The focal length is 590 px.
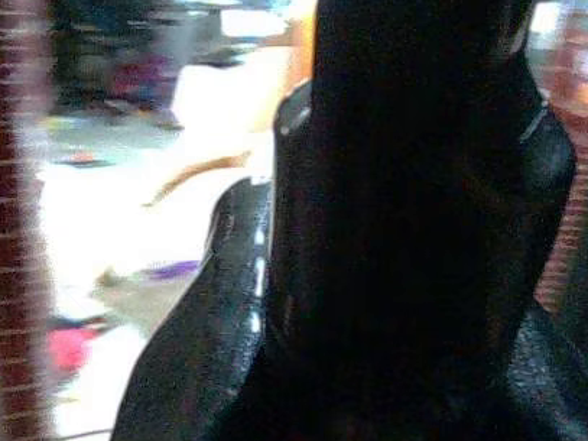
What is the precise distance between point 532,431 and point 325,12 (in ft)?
0.147

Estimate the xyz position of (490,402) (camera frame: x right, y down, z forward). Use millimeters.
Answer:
(20, 19, 60)

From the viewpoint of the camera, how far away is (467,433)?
61mm

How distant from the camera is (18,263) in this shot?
2.592 ft

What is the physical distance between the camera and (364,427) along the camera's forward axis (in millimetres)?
61

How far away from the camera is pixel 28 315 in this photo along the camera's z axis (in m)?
0.825

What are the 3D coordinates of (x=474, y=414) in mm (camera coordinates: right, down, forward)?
(18, 20, 60)

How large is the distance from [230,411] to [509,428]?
28mm

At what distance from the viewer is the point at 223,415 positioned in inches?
2.20

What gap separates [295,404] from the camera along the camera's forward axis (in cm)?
6.3

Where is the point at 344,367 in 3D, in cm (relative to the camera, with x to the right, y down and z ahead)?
(0.5, 1.4, 5.8)

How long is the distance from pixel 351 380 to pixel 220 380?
0.013 meters

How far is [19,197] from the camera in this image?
0.748m

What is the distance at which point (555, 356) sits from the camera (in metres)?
0.062

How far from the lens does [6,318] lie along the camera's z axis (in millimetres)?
819
